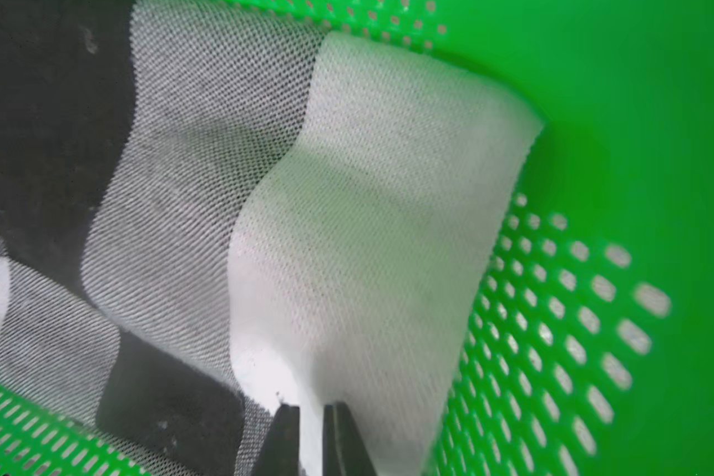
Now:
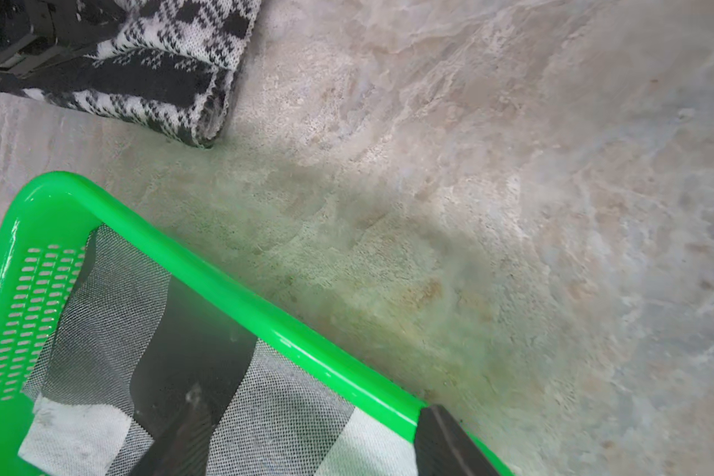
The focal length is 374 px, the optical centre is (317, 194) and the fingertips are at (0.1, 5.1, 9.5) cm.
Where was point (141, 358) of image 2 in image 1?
out of view
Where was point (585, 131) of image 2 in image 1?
out of view
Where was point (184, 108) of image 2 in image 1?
out of view
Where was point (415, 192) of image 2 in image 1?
out of view
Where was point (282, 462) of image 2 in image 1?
[200, 214]
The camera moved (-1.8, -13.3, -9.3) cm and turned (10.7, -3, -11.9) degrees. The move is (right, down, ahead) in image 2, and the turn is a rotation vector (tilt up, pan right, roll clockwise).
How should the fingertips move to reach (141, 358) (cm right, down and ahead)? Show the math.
Match in image 1: out of view, so can't triangulate
Estimated depth ≈ 29.1 cm
Right of the camera ≈ -13.7 cm
Down from the camera ≈ 11.9 cm
Offset = (right, down, depth) − fingertips = (-13.7, 11.9, 29.1) − (0.1, 5.1, 9.5) = (-13.8, 6.8, 19.6) cm
Between the fingers? no
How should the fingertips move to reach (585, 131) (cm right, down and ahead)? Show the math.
Match in image 1: out of view, so can't triangulate
Estimated depth ≈ 21.8 cm
Right of the camera ≈ 15.7 cm
Down from the camera ≈ -3.5 cm
Offset = (right, down, depth) − fingertips = (15.7, -3.5, 21.8) − (0.1, 5.1, 9.5) = (15.6, -8.6, 12.3) cm
Between the fingers? no
